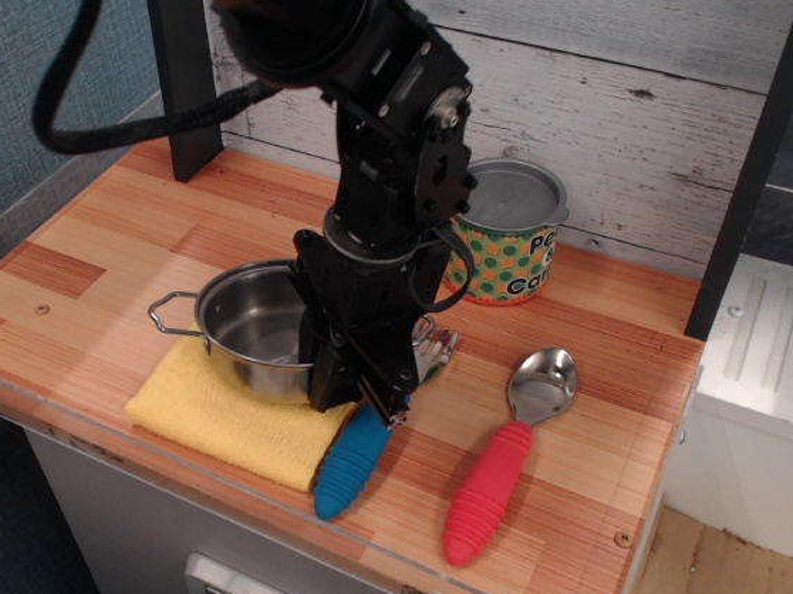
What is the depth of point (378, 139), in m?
0.336
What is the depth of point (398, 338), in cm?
37.6
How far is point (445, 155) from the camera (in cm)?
31.0
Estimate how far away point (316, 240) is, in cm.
40.9
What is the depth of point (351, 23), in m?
0.224
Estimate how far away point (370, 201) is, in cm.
33.1
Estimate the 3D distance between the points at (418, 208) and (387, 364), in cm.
7.5
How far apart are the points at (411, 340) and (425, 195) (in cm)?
7.9
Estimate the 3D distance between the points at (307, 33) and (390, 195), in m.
0.107
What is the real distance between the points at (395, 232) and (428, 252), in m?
0.027
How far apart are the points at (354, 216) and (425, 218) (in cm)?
2.9
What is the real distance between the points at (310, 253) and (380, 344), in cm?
6.1
